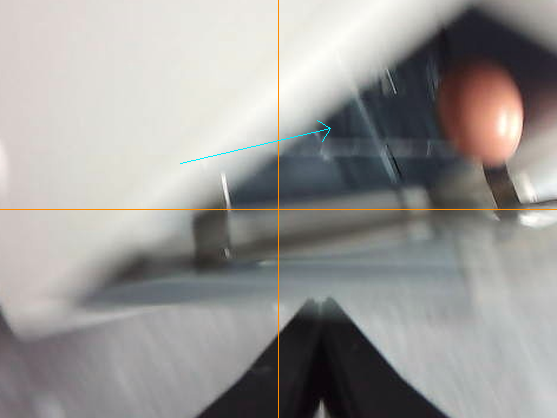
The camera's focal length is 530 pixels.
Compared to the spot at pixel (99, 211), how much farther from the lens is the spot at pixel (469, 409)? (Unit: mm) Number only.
245
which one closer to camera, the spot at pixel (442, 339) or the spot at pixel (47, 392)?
spot at pixel (47, 392)
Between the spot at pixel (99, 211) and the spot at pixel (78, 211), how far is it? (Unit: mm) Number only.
8
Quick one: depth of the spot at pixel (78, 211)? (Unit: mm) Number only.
136
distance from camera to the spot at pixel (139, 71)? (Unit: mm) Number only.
114
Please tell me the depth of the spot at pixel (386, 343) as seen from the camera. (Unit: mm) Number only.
347
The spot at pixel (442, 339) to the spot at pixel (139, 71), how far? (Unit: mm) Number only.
340
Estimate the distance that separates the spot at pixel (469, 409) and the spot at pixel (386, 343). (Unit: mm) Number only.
88
